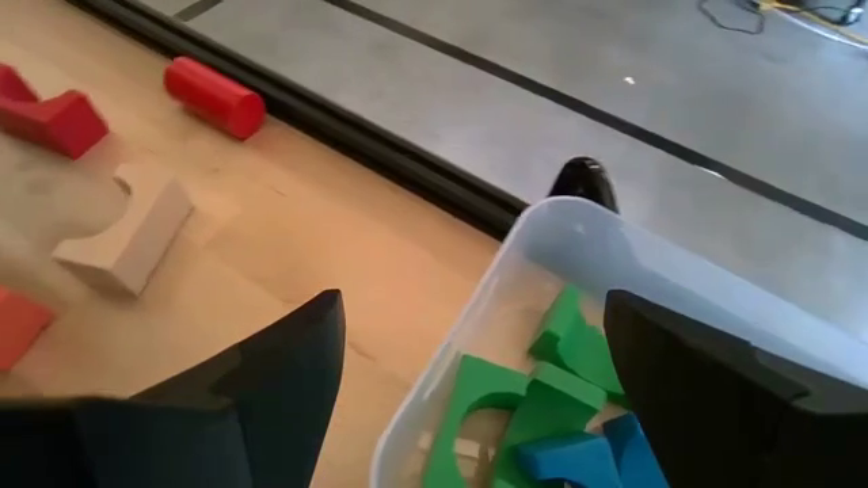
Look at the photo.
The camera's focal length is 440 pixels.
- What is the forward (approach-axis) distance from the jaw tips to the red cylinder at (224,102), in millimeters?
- About 189 mm
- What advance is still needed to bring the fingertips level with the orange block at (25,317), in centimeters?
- About 8.6 cm
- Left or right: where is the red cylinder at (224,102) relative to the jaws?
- Left
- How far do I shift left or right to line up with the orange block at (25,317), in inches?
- Left by 8.0 in
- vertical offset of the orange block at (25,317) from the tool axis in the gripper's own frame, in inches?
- Down by 2.0 in
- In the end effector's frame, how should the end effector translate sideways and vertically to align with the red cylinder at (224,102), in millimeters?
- Left by 140 mm; up by 42 mm
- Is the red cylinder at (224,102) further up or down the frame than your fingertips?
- Up
